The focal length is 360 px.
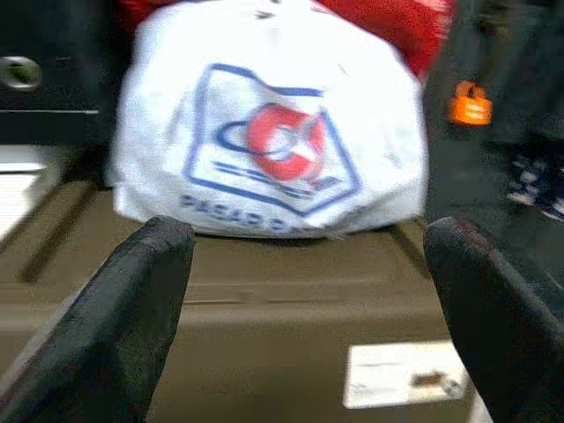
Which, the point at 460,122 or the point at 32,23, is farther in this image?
the point at 460,122

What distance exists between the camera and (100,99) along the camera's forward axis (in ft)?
1.024

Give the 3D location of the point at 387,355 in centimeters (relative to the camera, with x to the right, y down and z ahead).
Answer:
(8.0, 11.1, 27.0)

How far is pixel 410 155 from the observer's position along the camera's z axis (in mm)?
341

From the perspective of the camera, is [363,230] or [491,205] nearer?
[363,230]

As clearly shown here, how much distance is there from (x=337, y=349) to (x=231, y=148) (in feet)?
0.572

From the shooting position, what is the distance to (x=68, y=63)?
286 mm

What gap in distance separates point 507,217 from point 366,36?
0.770m

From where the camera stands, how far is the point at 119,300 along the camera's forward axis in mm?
61

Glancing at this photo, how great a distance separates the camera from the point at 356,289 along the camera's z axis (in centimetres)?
28.3

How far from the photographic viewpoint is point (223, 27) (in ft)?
0.988

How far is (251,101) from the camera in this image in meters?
0.274

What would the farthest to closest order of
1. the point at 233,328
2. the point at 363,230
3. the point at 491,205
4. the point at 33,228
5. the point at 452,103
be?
the point at 491,205 > the point at 452,103 > the point at 363,230 > the point at 33,228 > the point at 233,328

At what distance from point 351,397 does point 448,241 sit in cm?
23.0

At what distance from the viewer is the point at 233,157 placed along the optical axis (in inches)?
11.61

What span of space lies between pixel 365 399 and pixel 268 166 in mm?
196

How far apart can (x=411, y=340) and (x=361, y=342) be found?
4.1cm

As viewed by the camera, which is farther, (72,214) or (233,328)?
(72,214)

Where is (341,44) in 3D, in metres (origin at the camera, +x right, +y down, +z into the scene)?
(0.055, -0.147, 0.325)

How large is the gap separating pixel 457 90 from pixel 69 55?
0.666 meters

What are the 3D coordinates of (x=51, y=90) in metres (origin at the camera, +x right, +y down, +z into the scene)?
(-0.186, -0.095, 0.293)

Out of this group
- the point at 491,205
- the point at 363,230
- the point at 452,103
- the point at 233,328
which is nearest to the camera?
the point at 233,328

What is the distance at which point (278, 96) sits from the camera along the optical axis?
26.7cm
